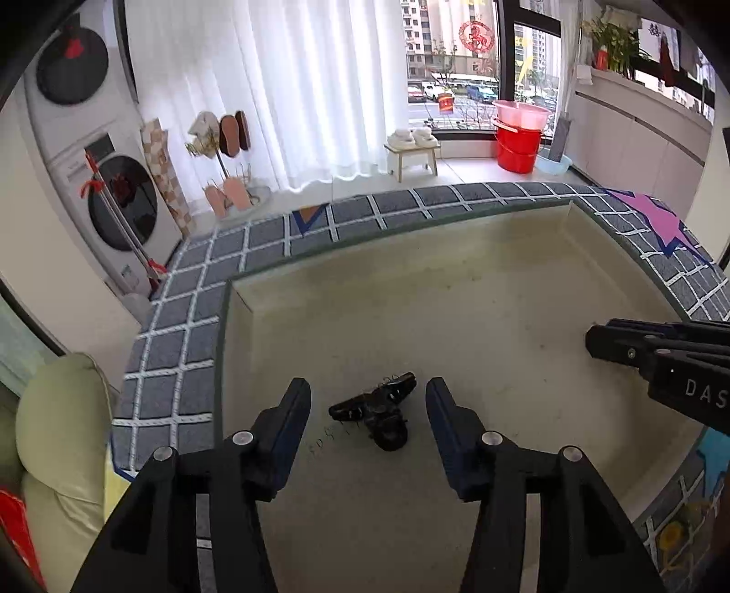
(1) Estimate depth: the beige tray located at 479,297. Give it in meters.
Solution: 0.171 m.
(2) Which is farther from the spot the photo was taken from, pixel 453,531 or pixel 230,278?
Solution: Pixel 230,278.
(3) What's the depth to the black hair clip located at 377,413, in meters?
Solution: 0.115 m.
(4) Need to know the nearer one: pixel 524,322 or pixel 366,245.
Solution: Pixel 524,322.
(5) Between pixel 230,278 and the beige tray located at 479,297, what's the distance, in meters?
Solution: 0.164 m.
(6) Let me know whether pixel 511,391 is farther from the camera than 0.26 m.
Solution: No.
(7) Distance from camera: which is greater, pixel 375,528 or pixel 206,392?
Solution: Pixel 206,392.
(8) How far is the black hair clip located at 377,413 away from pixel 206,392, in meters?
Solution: 0.114 m.
